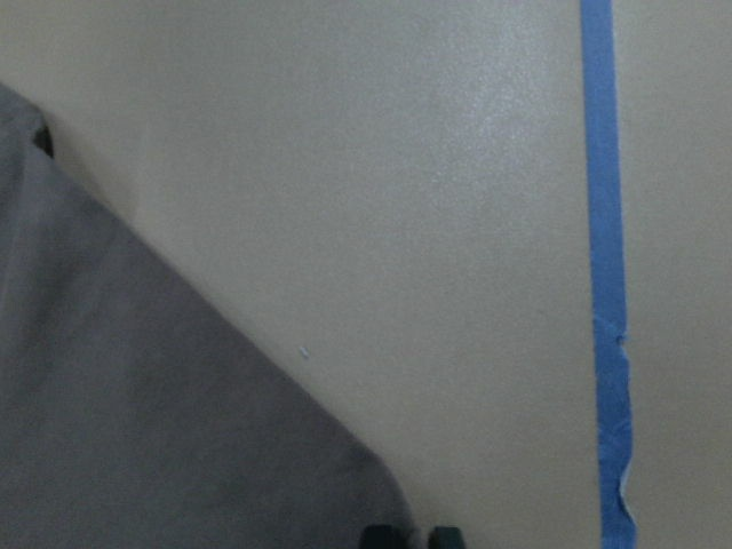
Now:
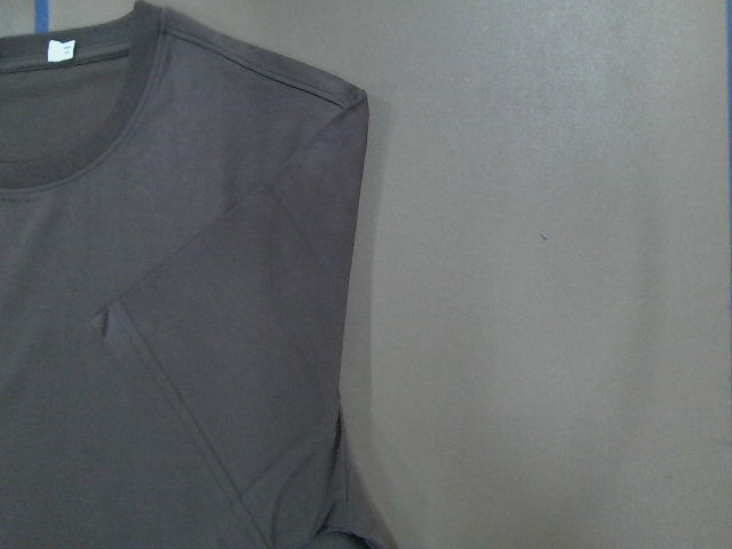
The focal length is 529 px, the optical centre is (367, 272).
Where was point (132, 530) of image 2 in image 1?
out of view
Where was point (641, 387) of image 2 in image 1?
out of view
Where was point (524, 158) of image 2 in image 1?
[282, 222]
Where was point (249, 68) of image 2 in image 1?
out of view
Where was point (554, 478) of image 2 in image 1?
out of view
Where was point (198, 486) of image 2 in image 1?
out of view
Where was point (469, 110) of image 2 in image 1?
[200, 142]
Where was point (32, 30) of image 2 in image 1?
out of view
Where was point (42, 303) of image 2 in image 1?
out of view
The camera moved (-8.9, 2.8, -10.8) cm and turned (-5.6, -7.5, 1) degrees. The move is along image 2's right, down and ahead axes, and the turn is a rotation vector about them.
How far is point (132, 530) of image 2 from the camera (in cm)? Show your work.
Match in image 1: out of view, so can't triangulate
Depth by eye ≈ 30.7 cm
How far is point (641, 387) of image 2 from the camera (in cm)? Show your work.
Match in image 1: out of view, so can't triangulate
Depth by eye ≈ 26.5 cm
